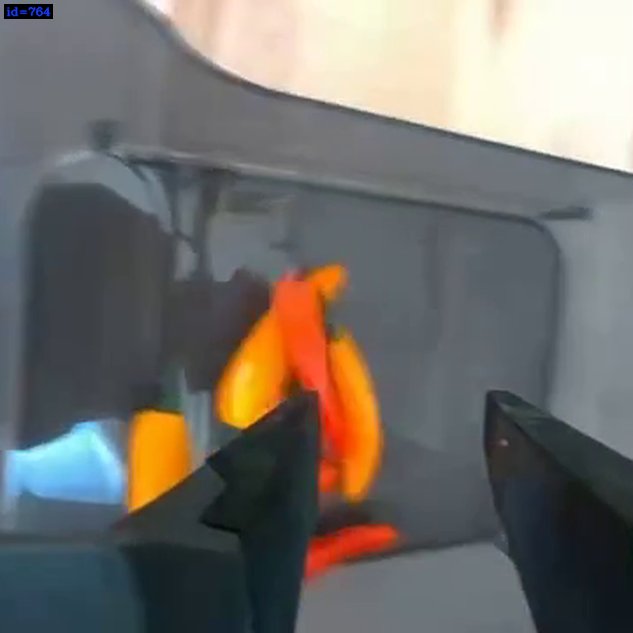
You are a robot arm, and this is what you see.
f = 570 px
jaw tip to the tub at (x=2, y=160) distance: 11 cm.
